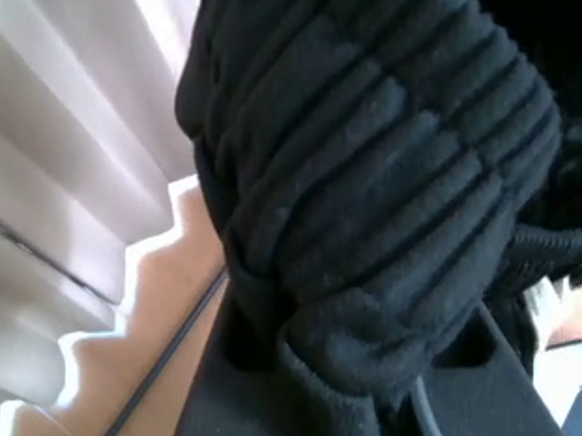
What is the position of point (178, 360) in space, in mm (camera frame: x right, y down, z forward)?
(-248, 312, 1341)

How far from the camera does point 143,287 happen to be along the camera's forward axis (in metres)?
1.42

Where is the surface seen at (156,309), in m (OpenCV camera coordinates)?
(-0.311, 0.209, 1.400)

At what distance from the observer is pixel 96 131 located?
107.2cm

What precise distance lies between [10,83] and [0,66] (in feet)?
0.11

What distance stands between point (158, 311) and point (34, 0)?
767 millimetres

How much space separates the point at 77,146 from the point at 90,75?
130 millimetres

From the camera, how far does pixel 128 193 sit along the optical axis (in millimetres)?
1228

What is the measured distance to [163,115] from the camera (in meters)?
1.19

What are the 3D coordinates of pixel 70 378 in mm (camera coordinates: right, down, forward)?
(-491, 356, 1345)

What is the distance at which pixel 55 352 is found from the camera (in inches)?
50.94

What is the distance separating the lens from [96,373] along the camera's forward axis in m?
1.35

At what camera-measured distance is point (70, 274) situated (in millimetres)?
1182

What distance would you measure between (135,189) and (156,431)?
51.1 cm

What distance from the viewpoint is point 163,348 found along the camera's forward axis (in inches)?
53.40

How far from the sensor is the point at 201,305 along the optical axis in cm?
138.5

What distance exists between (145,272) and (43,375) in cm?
31.1

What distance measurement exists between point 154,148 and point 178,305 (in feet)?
1.26
